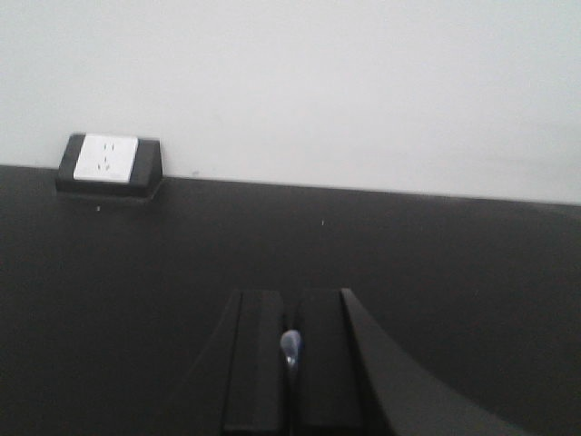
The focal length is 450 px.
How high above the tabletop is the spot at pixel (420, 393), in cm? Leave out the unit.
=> 27.9
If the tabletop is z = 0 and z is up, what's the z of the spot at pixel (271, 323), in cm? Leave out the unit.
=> 26.9
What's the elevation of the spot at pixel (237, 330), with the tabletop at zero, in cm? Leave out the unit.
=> 26.9
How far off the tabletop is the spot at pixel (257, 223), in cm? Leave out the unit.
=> 0.0
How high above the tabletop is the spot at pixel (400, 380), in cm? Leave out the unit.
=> 27.7
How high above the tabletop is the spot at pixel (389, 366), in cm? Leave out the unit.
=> 27.6
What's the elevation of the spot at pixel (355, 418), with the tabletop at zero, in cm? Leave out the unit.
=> 27.2
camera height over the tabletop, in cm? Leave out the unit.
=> 34.0
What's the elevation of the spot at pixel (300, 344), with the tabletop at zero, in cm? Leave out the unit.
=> 27.0
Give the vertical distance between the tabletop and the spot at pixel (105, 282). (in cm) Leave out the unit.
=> 0.0
